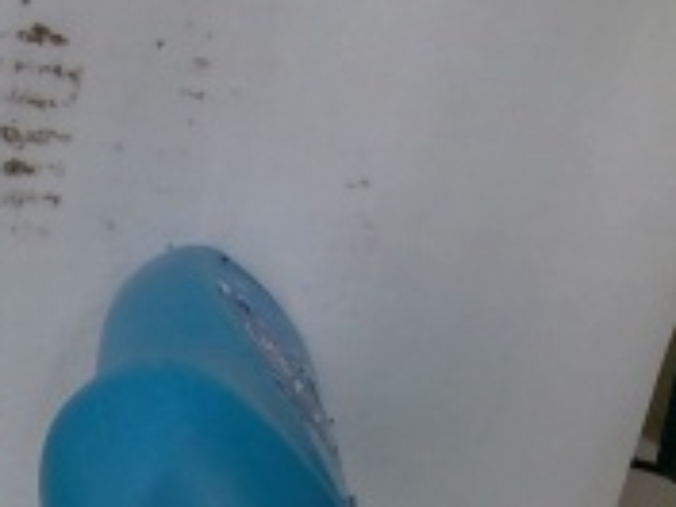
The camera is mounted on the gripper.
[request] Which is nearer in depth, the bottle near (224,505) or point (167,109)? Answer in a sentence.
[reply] Weighing the bottle near (224,505) against point (167,109) for camera distance, the nearer is the bottle near (224,505).
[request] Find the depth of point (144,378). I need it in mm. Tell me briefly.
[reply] Point (144,378) appears at a camera distance of 145mm.
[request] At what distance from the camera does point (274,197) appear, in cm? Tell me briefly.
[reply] The camera sees point (274,197) at a depth of 28.8cm.
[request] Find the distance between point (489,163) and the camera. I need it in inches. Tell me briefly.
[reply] The camera is separated from point (489,163) by 11.7in.
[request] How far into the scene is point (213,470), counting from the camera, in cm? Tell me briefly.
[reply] Point (213,470) lies at roughly 13.5cm from the camera.
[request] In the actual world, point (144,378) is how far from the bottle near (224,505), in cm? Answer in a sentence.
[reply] The actual distance between point (144,378) and the bottle near (224,505) is close to 2.8cm.
